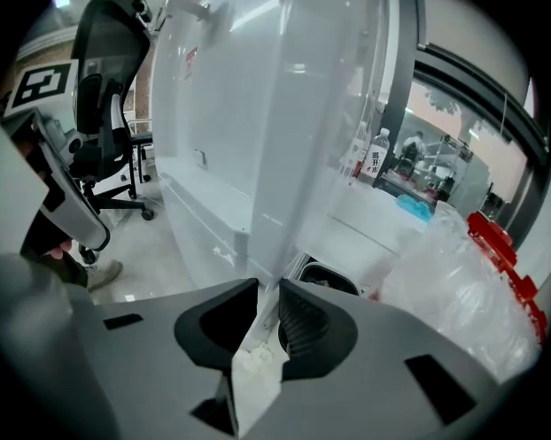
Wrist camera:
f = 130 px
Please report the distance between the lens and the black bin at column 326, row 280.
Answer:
~36.2 centimetres
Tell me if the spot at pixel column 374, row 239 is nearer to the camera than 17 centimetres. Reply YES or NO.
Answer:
NO
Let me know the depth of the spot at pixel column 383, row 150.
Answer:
~38.0 centimetres
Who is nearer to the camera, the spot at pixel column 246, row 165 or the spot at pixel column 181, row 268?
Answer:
The spot at pixel column 246, row 165
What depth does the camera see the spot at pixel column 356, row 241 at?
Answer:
~39.1 centimetres
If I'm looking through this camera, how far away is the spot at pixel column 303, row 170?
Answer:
~5.6 centimetres
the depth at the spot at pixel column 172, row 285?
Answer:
~37.4 centimetres
